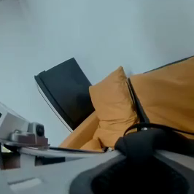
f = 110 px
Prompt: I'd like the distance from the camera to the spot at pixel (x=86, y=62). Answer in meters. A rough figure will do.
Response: 0.96 m

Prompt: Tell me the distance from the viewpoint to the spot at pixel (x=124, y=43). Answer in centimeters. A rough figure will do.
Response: 55 cm

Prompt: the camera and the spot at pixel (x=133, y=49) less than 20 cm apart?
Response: nope

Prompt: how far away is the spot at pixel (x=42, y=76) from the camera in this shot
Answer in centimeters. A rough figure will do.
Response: 95 cm

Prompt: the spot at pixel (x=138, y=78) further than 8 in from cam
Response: yep

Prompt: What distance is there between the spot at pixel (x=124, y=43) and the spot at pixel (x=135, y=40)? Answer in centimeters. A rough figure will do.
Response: 7 cm

